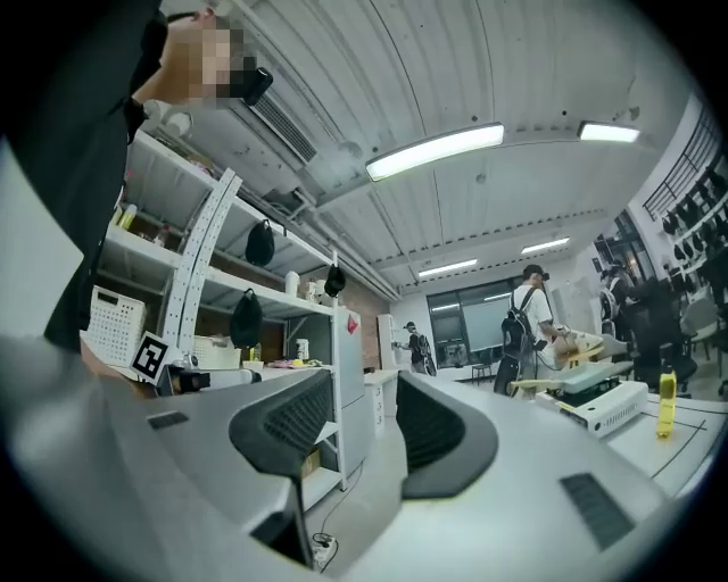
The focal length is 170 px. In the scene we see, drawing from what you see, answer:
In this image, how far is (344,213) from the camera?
230.8cm

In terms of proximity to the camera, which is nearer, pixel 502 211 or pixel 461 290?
pixel 502 211

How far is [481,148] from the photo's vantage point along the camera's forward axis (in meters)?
1.060

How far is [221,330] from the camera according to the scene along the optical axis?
1063 mm

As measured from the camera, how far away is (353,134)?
129.6cm

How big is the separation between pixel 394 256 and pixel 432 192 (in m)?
1.677

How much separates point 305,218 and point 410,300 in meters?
4.032

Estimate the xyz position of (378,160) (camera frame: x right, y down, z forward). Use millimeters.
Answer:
(107, -1048, 1218)

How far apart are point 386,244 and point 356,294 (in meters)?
1.142

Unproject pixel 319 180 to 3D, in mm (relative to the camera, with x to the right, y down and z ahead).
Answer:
(-533, -1257, 1765)

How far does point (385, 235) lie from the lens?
2.881m

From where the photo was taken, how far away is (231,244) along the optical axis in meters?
1.061

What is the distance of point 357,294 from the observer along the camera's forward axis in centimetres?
347.2

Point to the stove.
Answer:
(609, 405)

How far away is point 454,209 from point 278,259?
2.500m

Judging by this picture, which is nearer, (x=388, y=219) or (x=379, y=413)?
(x=379, y=413)

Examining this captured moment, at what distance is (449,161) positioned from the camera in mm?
1436

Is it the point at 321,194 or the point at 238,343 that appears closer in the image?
the point at 238,343
